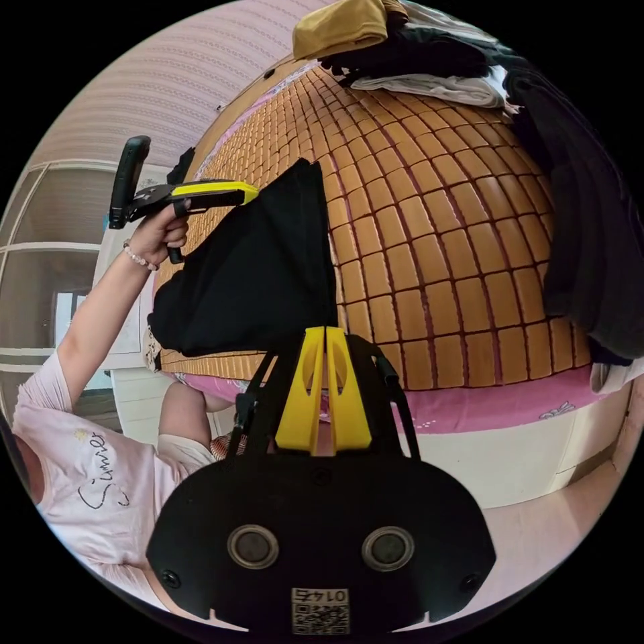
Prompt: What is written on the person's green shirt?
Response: The shirt is not green; it is pale pink or white, and the dark script on it looks like "Simmer".

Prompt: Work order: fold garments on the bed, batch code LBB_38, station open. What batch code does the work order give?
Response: The work order gives the batch code LBB_38.

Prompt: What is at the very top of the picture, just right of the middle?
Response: It is a folded mustard-yellow piece of fabric, next to a pile of other clothes.

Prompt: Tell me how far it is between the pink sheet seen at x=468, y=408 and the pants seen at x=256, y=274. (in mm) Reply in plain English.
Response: Roughly 279 millimetres.

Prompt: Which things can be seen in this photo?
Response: There is a bed with a tiled brown mat, a black cloth, piles of clothes, a person holding a gripper, another gripper in front, and a window or glass door.

